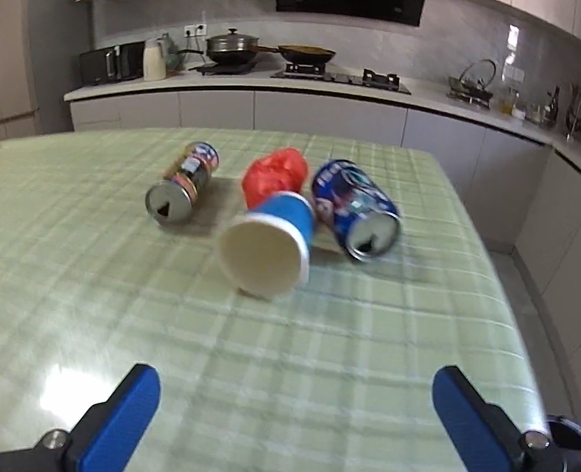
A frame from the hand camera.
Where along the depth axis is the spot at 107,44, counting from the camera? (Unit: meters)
about 2.028 meters
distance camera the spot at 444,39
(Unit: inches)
about 66.6 inches
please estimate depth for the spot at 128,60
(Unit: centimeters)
about 173.4 centimeters
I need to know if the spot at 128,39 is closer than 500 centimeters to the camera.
yep
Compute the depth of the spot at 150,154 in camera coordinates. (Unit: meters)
about 0.537 meters
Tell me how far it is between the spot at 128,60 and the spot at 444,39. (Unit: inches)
about 76.0 inches
